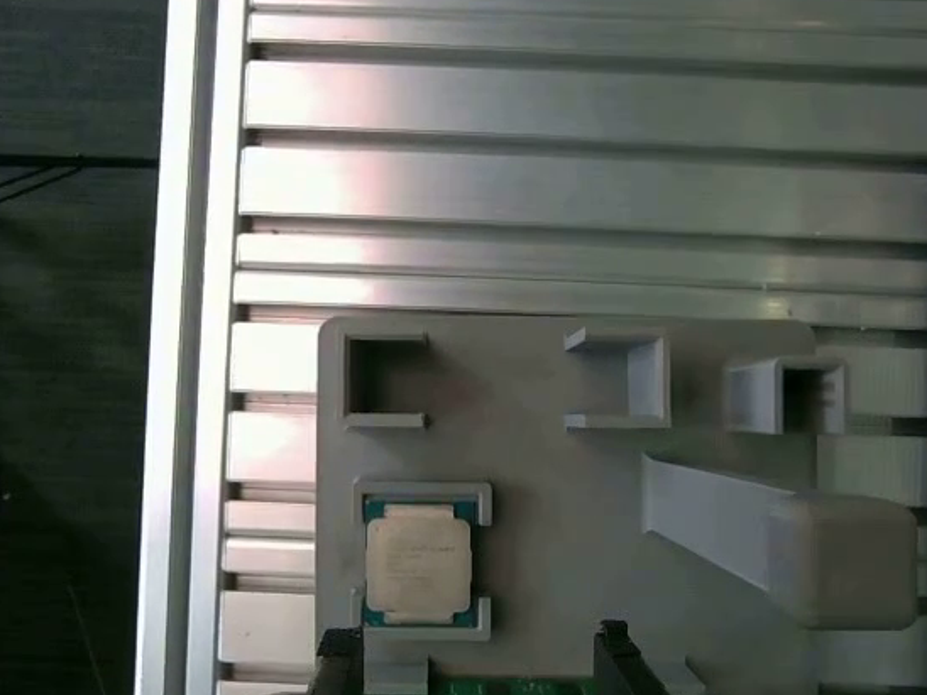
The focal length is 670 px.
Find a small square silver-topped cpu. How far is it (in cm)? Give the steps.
Pixel: (416, 545)
Endpoints: (418, 504), (418, 623)
Apparent span = 623 - 504 = 119 px
Physical span ≈ 4.9 cm
Distance from the camera = focal length · physical span / apparent span = 670 · 4.9 / 119 = 27.6 cm
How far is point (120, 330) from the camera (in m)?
1.17
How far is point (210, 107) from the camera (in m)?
0.31
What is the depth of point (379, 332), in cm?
25.5
